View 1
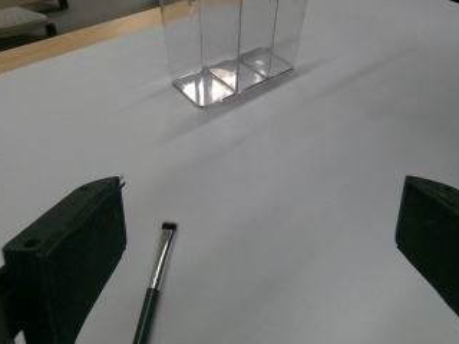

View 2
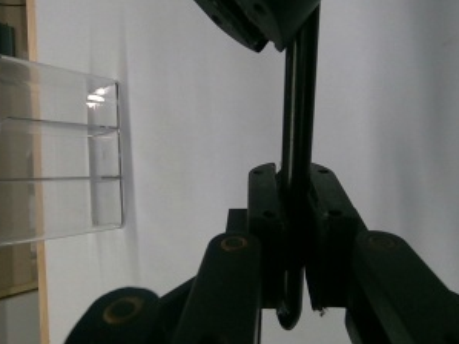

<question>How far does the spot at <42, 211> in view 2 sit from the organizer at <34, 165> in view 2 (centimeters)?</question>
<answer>About 3.2 centimeters.</answer>
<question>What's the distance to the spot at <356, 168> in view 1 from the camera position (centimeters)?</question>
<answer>The depth is 25.0 centimeters.</answer>
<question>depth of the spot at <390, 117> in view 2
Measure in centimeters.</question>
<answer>13.8 centimeters, roughly.</answer>
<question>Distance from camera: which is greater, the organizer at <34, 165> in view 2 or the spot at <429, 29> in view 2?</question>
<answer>The organizer at <34, 165> in view 2 is the more distant one.</answer>
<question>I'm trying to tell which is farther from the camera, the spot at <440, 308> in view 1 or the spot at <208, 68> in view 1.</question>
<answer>Probably the spot at <208, 68> in view 1.</answer>
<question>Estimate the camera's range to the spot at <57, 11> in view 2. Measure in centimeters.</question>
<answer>Its depth is about 37.9 centimeters.</answer>
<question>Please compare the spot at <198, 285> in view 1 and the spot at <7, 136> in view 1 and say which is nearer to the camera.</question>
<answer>The spot at <198, 285> in view 1 is the nearer one.</answer>
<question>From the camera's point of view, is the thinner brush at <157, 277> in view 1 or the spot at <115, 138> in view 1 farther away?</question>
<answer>Farther: the spot at <115, 138> in view 1</answer>
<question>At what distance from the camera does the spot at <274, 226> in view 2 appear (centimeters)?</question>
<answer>Estimated at 6.8 centimeters.</answer>
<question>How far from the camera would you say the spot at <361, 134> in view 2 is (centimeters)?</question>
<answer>Approximately 14.7 centimeters.</answer>
